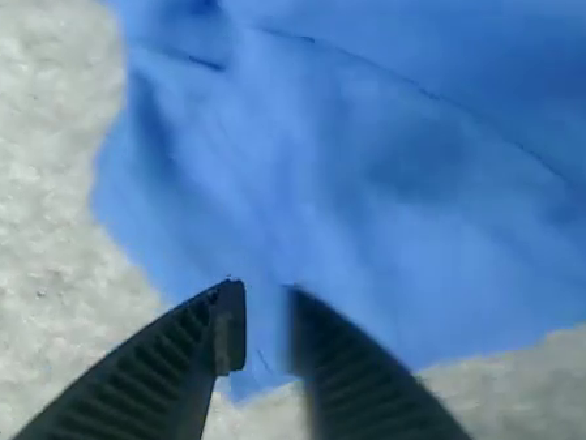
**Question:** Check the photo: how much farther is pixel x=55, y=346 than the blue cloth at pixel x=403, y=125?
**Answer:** 46 millimetres

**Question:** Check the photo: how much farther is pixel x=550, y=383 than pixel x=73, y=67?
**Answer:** 52 millimetres

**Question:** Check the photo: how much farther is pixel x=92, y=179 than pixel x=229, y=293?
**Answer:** 42 millimetres

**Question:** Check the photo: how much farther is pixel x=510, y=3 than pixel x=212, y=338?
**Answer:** 27 millimetres

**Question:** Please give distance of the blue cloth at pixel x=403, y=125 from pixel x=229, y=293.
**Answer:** 68 millimetres

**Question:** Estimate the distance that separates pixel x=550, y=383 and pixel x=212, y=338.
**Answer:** 142 millimetres

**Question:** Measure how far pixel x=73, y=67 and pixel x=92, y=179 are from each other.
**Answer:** 33 millimetres

